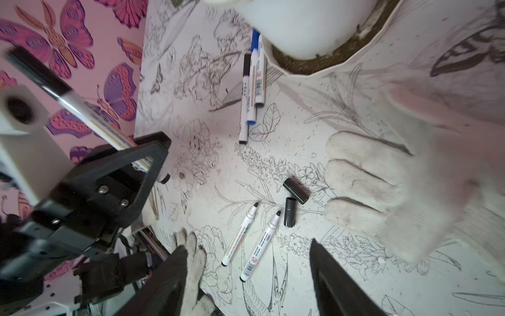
If the black pen cap located at (292,187) tows the white knitted glove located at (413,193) behind it, which way is the pair heading in the image, right or left? Format: JSON
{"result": "left"}
Splitting the image with a vertical line between the white knitted glove and the black pen cap located at (292,187), is the black pen cap located at (292,187) in the left or right part? Format: JSON
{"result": "left"}
Someone says the white knitted glove is nearer to the camera than the black pen cap located at (292,187). Are they right? Format: JSON
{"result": "yes"}
When painting this scene from back to front, would the white knitted glove be painted before the black pen cap located at (292,187)? Format: JSON
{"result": "no"}
